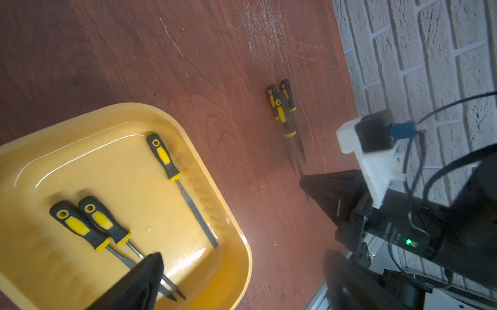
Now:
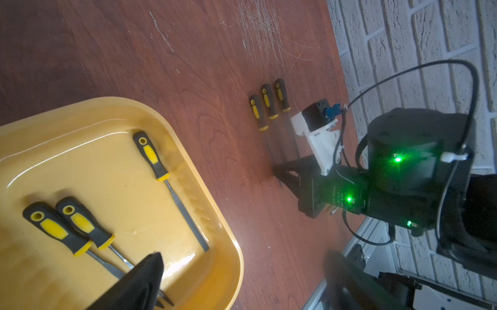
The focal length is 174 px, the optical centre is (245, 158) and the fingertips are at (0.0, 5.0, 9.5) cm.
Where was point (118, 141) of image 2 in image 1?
[133, 143]
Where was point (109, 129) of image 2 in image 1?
[124, 131]
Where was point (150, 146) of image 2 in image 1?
[162, 148]
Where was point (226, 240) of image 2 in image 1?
[235, 237]
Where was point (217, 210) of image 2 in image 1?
[227, 209]
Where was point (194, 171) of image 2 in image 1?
[205, 172]
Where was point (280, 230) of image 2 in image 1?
[286, 228]
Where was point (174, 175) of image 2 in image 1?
[185, 175]
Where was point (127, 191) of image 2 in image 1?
[142, 191]
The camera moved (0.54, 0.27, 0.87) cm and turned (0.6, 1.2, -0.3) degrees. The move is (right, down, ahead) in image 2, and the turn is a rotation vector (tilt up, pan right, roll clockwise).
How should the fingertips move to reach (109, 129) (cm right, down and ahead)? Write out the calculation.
Match in image 1: (124, 131)
Lens distortion: small
Corrected for the turn = (124, 131) rotated by (-0.6, -1.2, 0.3) degrees = (119, 132)
Parallax in x = 119 - 109 = 10 px
Pixels from centre = 119 - 245 = -126 px
Depth = (focal length * move right - pixels from centre * move ahead) / parallax = (174 * 0.54 - (-126) * 0.87) / 10 = (93.96 - (-109.62)) / 10 = 203.58 / 10 = 20.4 cm
Right of the camera ~ -15.9 cm
Down from the camera ~ -3.2 cm
From the fingertips = (right, down, depth) - fingertips = (-15.9, -3.2, 20.4) - (0.0, 5.0, 9.5) = (-15.9, -8.2, 10.9) cm
Between the fingers? no
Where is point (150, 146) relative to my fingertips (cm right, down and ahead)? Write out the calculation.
Match in image 1: (162, 148)
Lens distortion: small
Corrected for the turn = (162, 148) rotated by (-0.6, -1.2, 0.3) degrees = (158, 149)
Parallax in x = 158 - 150 = 8 px, too small to triangulate
Depth by eye ~ 21.0 cm
Right of the camera = (x - centre x) * depth / focal length = (150 - 245) * 21.0 / 174 = -11.5 cm
Down from the camera = (y - centre y) * depth / focal length = (146 - 158) * 21.0 / 174 = -1.4 cm
From the fingertips = (right, down, depth) - fingertips = (-11.5, -1.4, 21.0) - (0.0, 5.0, 9.5) = (-11.5, -6.4, 11.5) cm
Between the fingers? no
